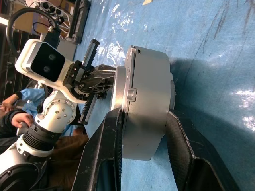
Grasp planning: width of the housing located at <146, 101>? Measure in centimetres. No need to be exact. Answer: 3 centimeters
Checking: how far is the housing located at <146, 101> from my camera right now? Measure in centimetres. No need to be exact. Answer: 9 centimeters
